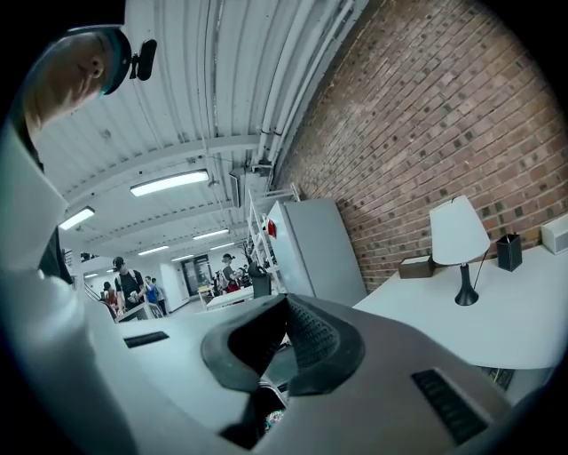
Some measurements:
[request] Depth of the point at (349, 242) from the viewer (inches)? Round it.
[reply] approximately 43 inches
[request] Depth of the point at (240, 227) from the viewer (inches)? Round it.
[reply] approximately 159 inches
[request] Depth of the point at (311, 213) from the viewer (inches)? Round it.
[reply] approximately 41 inches
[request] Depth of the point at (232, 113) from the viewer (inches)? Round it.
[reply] approximately 52 inches
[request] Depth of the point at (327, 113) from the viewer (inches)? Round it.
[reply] approximately 39 inches
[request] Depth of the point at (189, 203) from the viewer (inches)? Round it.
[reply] approximately 109 inches
